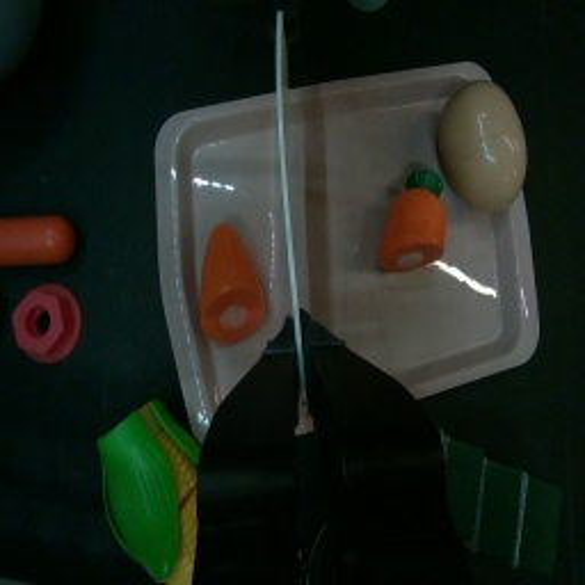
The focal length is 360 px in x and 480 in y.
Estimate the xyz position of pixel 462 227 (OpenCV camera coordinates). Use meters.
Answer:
(0.111, -0.033, 0.233)

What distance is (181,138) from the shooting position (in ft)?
0.677

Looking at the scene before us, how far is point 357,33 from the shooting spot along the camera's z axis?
0.761 ft

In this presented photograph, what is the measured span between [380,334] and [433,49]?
0.488 ft

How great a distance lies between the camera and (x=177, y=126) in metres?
0.205

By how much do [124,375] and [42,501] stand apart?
2.58 inches

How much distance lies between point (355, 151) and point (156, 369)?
15.5cm

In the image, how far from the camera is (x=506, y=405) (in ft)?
0.772

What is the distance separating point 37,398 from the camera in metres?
0.195

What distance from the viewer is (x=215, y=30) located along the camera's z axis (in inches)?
8.59

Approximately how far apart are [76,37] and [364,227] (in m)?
0.191

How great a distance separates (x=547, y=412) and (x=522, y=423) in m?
0.020

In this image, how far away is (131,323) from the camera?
20.3 cm

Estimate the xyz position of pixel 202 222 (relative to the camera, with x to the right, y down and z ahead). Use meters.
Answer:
(-0.054, -0.032, 0.210)

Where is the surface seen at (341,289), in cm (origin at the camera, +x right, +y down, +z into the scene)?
(3.0, -0.3, 22.2)

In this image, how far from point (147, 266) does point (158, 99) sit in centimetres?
7.5

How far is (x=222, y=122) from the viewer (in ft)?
0.684

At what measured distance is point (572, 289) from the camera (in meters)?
0.245
